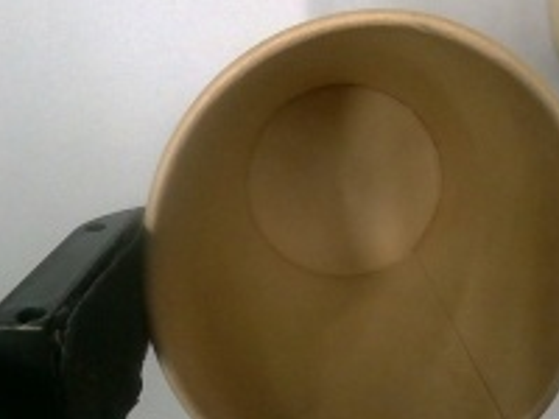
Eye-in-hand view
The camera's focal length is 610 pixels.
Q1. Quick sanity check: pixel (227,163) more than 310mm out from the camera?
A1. No

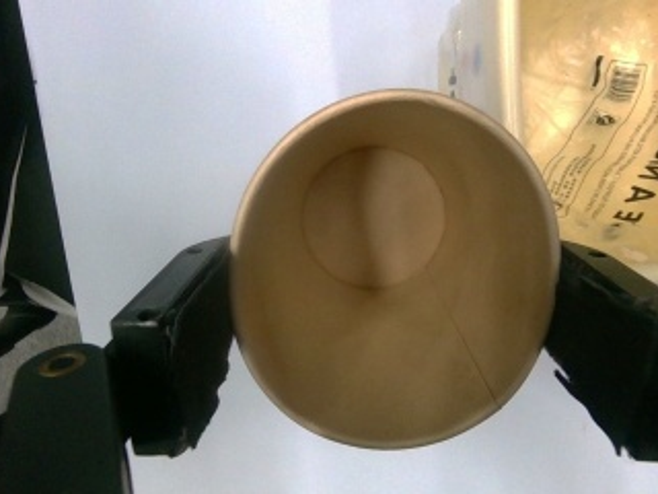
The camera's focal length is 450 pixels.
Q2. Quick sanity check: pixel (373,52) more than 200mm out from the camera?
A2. Yes

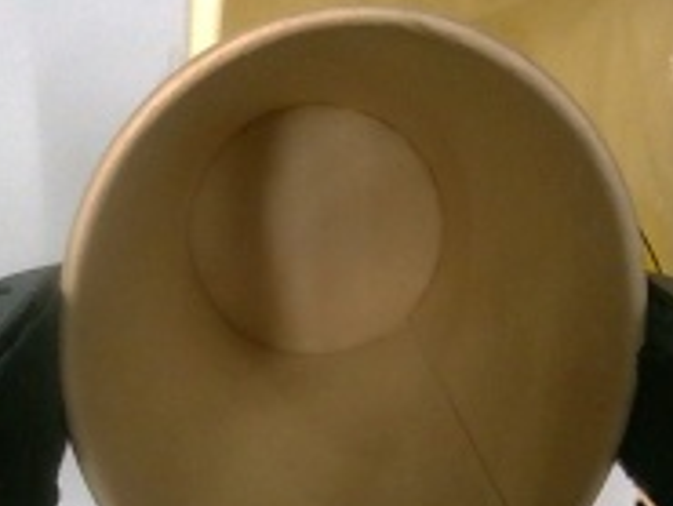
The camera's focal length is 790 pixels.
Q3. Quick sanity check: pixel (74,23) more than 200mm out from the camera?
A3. Yes

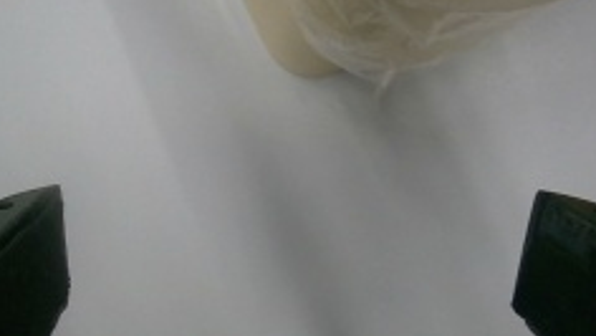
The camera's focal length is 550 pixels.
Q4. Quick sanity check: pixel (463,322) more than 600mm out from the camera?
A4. No

